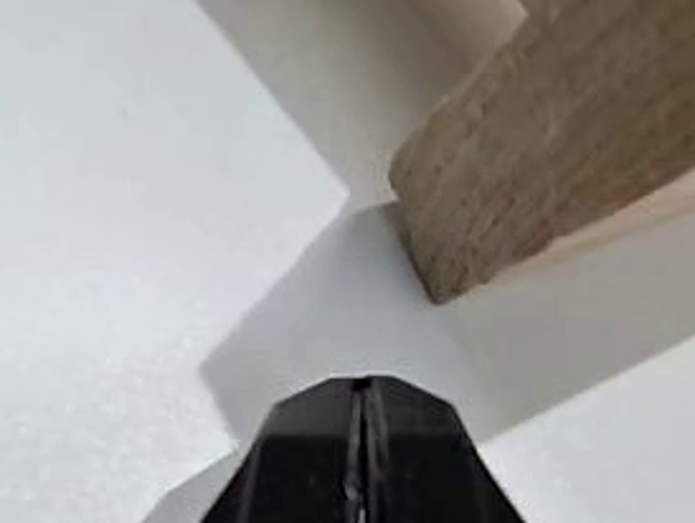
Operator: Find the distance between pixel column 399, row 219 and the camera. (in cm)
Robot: It's 12.4 centimetres away.
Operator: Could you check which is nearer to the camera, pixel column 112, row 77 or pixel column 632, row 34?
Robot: Pixel column 632, row 34, by the look of it.
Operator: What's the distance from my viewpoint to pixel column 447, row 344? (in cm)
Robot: 11.7 centimetres from the camera.
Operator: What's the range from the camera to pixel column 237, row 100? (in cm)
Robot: Roughly 12.4 centimetres.
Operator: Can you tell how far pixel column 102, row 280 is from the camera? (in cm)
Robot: Somewhere near 10.3 centimetres.
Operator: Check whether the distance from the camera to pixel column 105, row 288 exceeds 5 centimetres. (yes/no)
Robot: yes
